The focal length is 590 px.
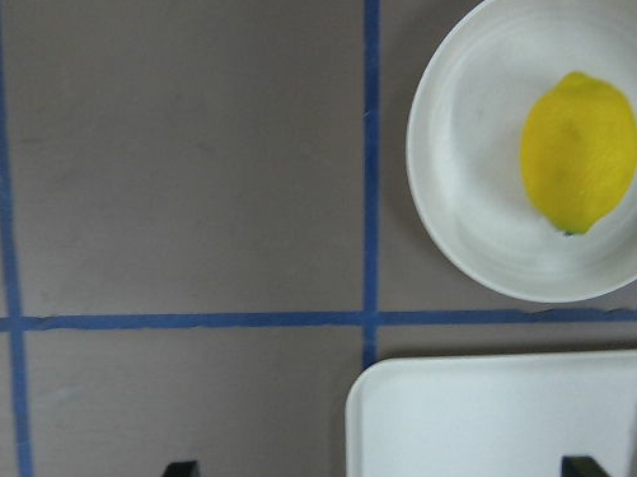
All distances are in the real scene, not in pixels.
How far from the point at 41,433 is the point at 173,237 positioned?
0.550ft

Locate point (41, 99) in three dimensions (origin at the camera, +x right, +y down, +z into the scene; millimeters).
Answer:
(-176, -88, 382)

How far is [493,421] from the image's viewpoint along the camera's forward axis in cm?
40.9

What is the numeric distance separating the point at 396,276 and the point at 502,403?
0.389 feet

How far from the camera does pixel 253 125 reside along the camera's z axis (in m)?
0.39

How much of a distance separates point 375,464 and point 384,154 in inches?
8.51

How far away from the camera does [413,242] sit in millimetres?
397

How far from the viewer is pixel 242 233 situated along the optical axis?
394 millimetres

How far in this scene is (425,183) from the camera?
1.229 ft

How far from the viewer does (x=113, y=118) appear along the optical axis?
15.12 inches

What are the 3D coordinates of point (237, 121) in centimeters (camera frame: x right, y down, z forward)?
(-5.2, -7.5, 38.6)

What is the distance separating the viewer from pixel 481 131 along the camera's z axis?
386 mm

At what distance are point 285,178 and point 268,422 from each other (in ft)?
0.56

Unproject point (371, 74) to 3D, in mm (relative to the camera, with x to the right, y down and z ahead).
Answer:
(34, -105, 383)

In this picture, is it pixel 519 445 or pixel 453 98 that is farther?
pixel 519 445

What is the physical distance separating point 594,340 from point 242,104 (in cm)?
29.0

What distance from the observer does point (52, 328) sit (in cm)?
40.1

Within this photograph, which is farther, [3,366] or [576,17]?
[3,366]

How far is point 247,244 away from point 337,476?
0.584 ft

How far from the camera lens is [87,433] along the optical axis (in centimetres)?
41.0

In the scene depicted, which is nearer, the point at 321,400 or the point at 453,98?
the point at 453,98
